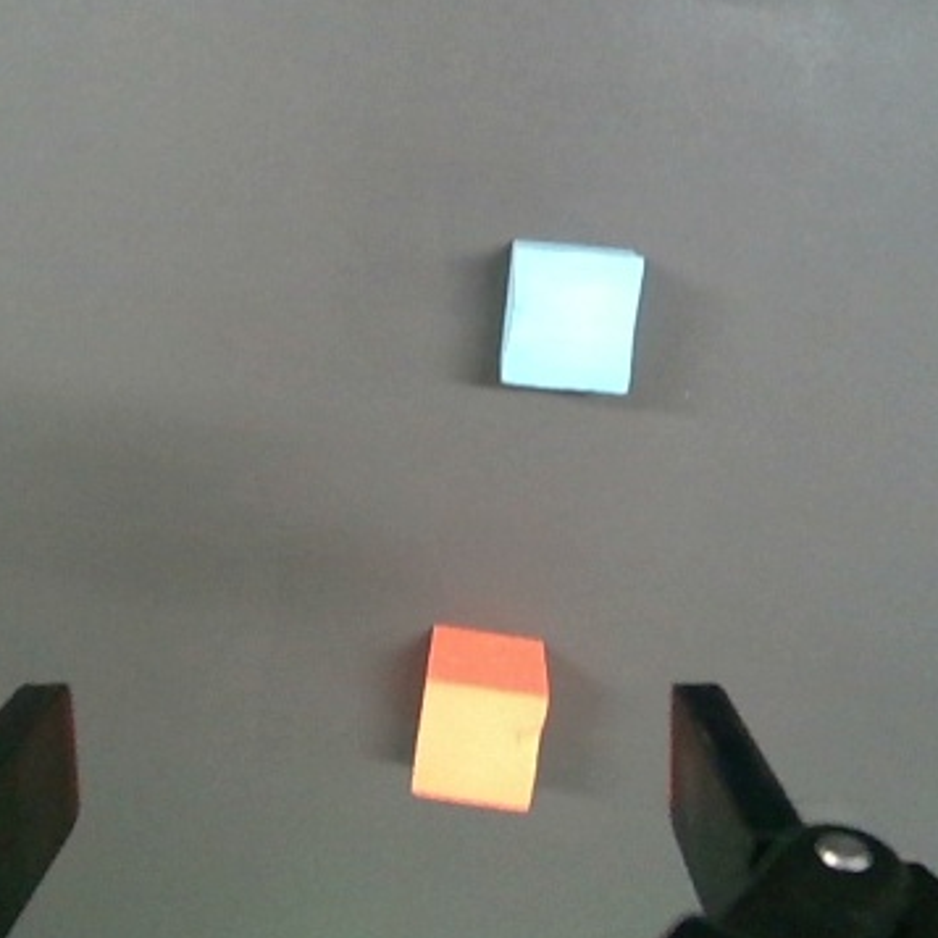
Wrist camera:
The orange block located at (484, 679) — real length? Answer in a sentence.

The actual length of the orange block located at (484, 679) is close to 8 centimetres.

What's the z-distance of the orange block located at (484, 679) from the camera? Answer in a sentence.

The orange block located at (484, 679) lies at roughly 50 centimetres from the camera.

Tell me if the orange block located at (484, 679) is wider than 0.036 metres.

yes

